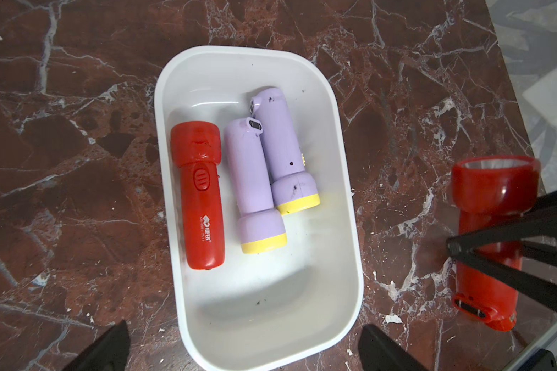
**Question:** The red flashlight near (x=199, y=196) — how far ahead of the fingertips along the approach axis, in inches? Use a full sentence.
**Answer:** In the gripper's forward direction, the gap from the tips to the red flashlight near (x=199, y=196) measures 4.9in.

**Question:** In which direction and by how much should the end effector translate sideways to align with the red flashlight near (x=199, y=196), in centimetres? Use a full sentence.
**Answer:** The lateral shift required before the jaws line up with the red flashlight near (x=199, y=196) is 3.8cm left.

